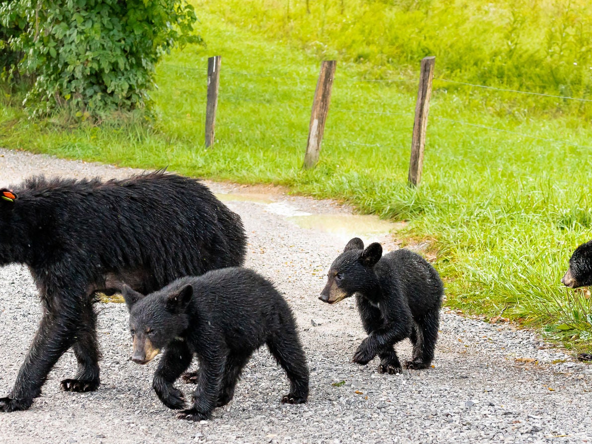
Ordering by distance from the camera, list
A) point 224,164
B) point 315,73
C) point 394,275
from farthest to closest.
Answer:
point 315,73
point 224,164
point 394,275

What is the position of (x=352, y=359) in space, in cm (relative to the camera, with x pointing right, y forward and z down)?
(39, 1195, 94)

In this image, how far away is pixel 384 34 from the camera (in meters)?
47.3

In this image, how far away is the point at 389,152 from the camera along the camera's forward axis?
102 feet

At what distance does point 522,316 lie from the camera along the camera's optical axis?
13928mm

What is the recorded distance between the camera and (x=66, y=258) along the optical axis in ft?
33.1

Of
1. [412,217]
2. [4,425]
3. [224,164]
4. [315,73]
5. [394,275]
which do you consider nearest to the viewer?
[4,425]

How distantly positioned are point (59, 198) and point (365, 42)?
37617 mm

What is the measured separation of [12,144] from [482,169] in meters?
8.17

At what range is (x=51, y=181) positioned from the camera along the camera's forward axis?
35.7 feet

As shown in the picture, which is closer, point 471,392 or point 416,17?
point 471,392

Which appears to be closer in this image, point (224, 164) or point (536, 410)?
point (536, 410)

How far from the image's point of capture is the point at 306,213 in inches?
847

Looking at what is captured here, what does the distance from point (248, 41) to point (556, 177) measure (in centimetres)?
2756

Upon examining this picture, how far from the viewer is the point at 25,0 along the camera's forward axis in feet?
93.6

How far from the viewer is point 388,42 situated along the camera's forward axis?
1841 inches

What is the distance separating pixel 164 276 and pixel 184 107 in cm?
2662

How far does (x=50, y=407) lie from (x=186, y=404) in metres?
0.79

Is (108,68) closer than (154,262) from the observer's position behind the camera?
No

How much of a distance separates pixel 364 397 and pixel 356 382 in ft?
1.85

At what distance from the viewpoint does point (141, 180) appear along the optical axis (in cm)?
1113

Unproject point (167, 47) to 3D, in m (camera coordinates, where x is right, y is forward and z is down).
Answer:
(-2.29, 30.88, -3.10)

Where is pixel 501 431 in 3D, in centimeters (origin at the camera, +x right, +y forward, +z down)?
(112, 943, 114)
